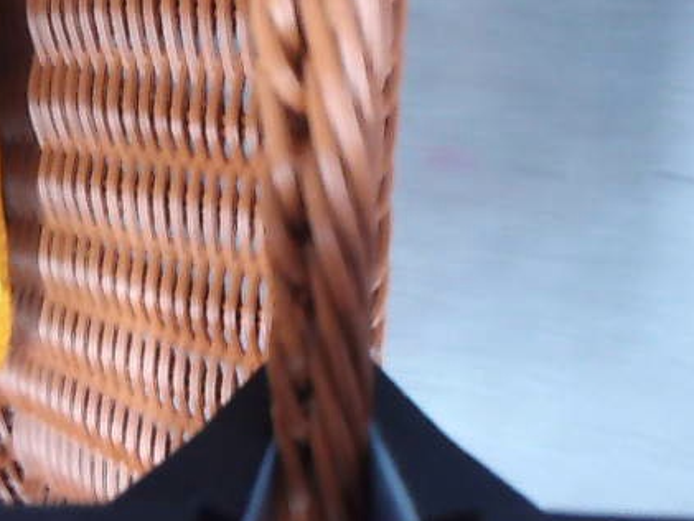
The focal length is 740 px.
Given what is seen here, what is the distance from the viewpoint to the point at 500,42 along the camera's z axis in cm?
30.1

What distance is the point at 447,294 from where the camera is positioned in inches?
12.78

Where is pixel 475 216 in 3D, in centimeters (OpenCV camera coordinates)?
(5.5, -1.9, 31.6)

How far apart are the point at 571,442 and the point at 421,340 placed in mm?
76

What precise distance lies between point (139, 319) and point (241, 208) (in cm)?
4.7

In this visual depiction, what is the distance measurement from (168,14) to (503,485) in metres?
0.134

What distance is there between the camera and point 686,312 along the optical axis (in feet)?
1.007

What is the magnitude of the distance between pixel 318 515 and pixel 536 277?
232mm

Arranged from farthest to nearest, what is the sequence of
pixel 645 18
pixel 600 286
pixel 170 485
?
pixel 600 286 > pixel 645 18 > pixel 170 485

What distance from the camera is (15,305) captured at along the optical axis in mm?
224

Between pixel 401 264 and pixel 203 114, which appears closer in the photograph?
pixel 203 114

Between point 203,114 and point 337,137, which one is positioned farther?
point 203,114

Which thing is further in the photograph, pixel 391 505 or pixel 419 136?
pixel 419 136

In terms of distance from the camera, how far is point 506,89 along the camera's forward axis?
30.4 centimetres

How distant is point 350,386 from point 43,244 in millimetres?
146

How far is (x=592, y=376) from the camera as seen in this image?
1.046 ft

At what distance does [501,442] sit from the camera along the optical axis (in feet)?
1.088

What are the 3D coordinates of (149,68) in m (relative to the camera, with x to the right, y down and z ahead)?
(-0.049, -0.047, 0.179)

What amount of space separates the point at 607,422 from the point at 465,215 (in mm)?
106

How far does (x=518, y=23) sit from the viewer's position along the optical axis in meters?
0.299

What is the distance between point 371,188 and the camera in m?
0.091

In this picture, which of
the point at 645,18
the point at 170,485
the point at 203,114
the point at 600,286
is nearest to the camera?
the point at 170,485

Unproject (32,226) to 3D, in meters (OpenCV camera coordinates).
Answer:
(-0.091, -0.010, 0.214)
